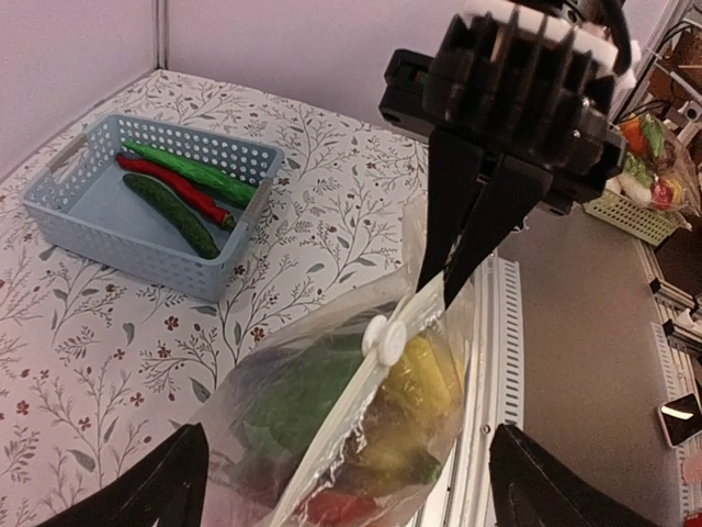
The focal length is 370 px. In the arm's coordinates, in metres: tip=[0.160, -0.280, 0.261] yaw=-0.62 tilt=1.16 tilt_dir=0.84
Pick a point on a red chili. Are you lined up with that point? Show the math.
Red chili: at (199, 200)
Where the gripper would land if it went straight down: (281, 499)
Gap right in the picture ≈ -0.145 m
Gap up in the picture ≈ 0.340 m
Picture right, in the arm's axes = (cos(yaw), sin(yaw)) = (cos(-0.62), sin(-0.62)) = (0.814, -0.581)
Picture up, in the arm's axes = (-sin(yaw), cos(yaw)) = (0.581, 0.814)
Move = gap right · picture right + gap up · picture up = -0.145 · (0.814, -0.581) + 0.340 · (0.581, 0.814) = (0.080, 0.361) m
Goal = tip + move = (0.160, -0.280) + (0.080, 0.361) = (0.240, 0.081) m
Length of the move = √(0.080² + 0.361²) = 0.370 m
Lined up (within 0.02 m)? 0.370 ≥ 0.02, so no
